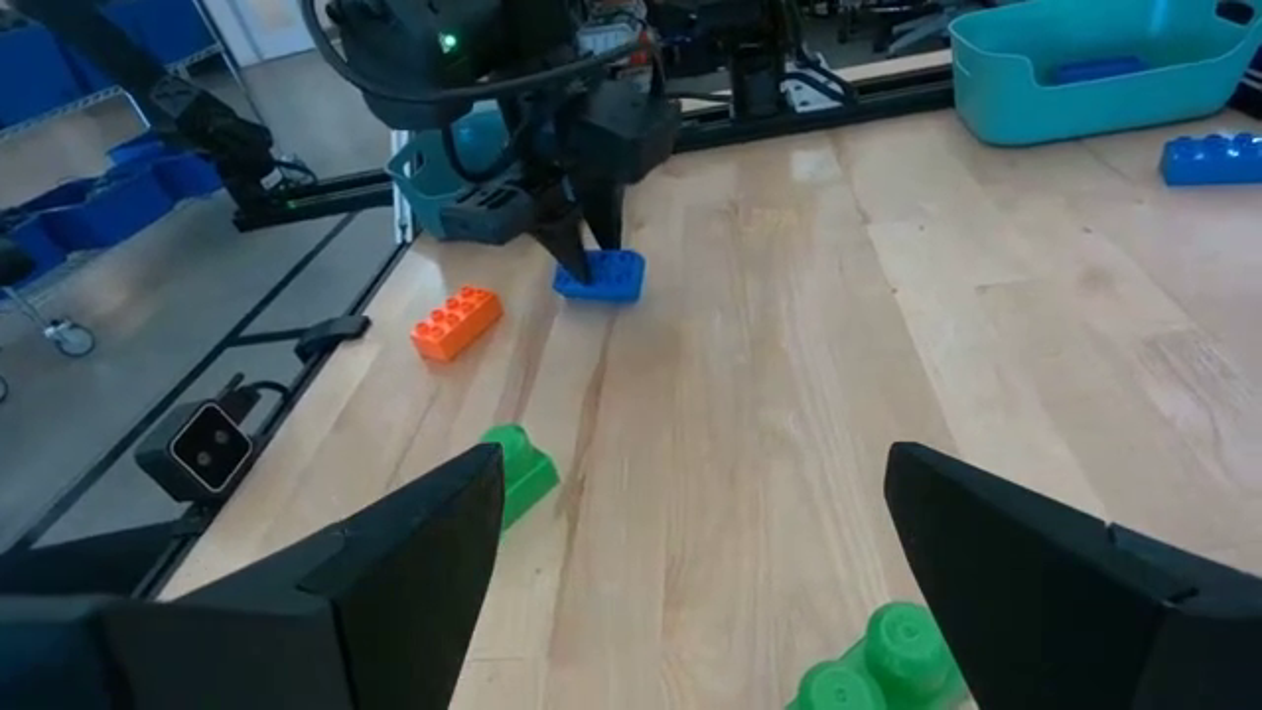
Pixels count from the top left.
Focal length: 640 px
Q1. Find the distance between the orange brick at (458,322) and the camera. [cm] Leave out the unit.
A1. 44.5

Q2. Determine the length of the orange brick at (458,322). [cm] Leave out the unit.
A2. 6.7

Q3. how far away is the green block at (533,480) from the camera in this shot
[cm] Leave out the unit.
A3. 31.9

